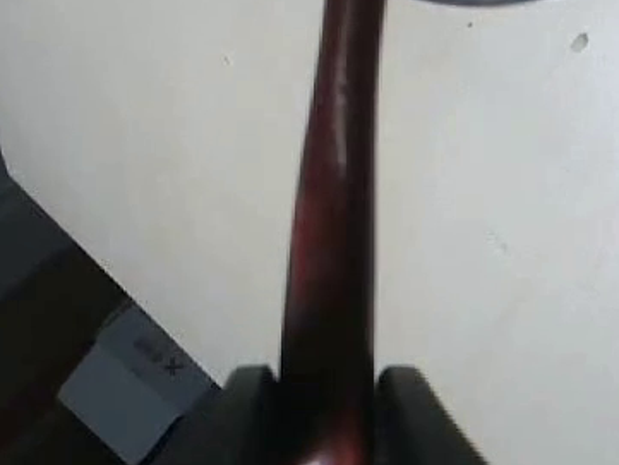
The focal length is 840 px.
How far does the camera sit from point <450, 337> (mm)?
About 349 mm

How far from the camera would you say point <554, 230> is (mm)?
About 261 mm

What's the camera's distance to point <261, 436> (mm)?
About 96 mm

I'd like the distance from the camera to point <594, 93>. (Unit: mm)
About 216 mm

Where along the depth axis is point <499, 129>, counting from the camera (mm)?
About 250 mm

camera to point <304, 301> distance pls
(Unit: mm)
About 113 mm

